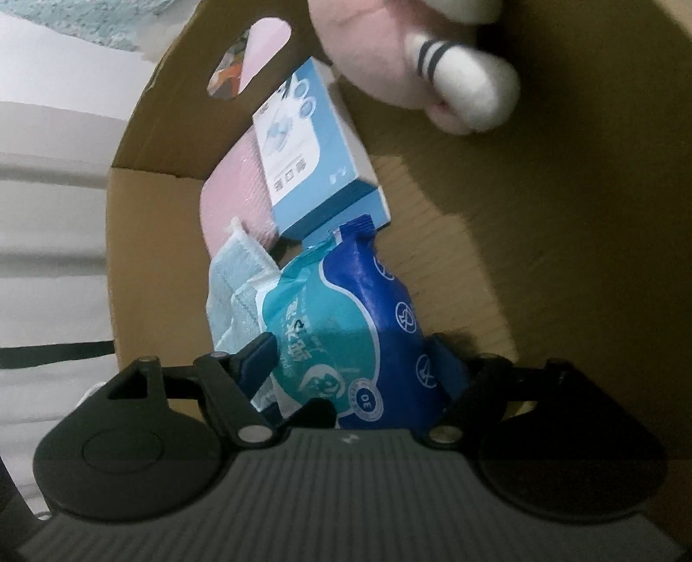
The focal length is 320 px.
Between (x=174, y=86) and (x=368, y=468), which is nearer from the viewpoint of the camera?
(x=368, y=468)

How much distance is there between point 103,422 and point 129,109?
65.16 inches

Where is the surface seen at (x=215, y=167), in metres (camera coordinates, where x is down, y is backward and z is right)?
(-0.111, -0.279, -0.136)

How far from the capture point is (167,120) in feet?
0.68

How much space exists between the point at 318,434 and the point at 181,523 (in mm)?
33

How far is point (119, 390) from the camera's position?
0.07 meters

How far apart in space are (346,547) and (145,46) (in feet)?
6.43

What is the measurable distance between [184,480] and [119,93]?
5.706 feet

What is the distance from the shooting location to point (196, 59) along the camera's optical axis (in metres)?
0.16

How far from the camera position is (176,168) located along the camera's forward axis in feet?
0.86

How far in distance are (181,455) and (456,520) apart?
0.05 m

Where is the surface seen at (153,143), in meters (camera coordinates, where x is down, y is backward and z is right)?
(-0.120, -0.222, -0.176)

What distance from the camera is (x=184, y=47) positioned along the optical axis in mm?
148

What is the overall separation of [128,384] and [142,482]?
0.04 m

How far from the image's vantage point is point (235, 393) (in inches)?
2.88

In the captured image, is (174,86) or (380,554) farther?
(174,86)

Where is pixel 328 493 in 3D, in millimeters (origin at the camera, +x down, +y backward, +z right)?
(36, -45, -4)

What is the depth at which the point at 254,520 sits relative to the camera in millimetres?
39

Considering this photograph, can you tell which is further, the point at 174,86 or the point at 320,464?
the point at 174,86

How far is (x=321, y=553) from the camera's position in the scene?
0.03 meters

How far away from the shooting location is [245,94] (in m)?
0.21
